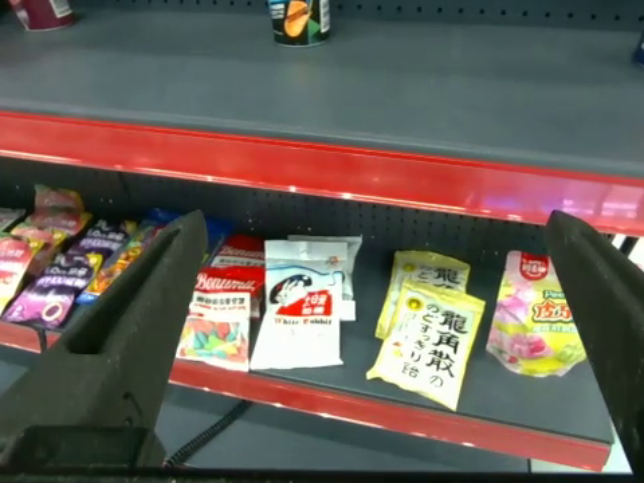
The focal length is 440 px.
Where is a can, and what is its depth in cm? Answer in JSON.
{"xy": [301, 32], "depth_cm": 47.2}
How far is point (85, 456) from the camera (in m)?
0.06
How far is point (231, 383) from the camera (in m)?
0.67
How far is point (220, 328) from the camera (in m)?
0.69
